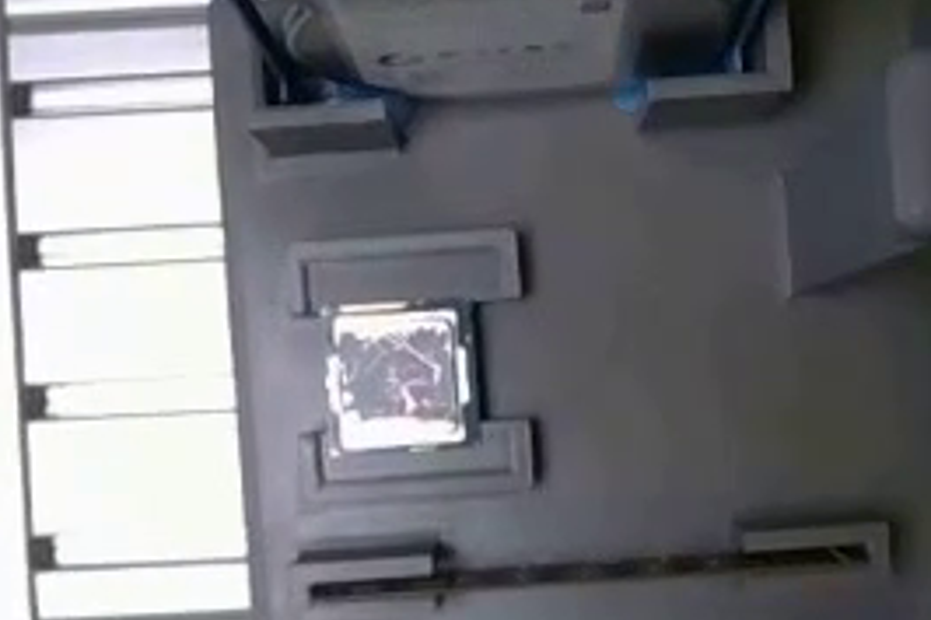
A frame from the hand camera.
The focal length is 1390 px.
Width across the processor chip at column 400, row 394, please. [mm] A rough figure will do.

35

